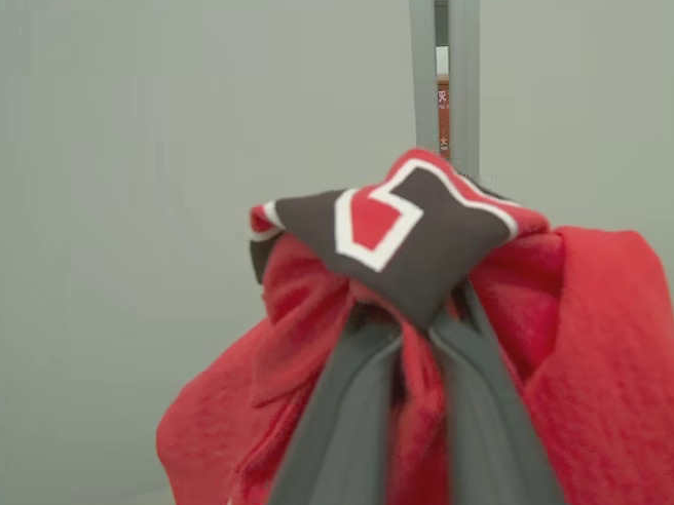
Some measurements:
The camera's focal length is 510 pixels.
[request] Distance of the spot at pixel (x=660, y=74) from camera < 100 centimetres?
1: No 2: Yes
[reply] 2
[request] Distance of the spot at pixel (x=46, y=151) from camera < 30 centimetres?
1: No 2: Yes
[reply] 1
[request] Distance of the spot at pixel (x=472, y=94) from camera < 38 centimetres?
1: Yes 2: No
[reply] 2
[request] Distance of the spot at pixel (x=523, y=14) from camera < 85 centimetres?
1: Yes 2: No
[reply] 1
[request] Distance of the spot at pixel (x=547, y=118) from camera < 32 centimetres?
1: No 2: Yes
[reply] 1
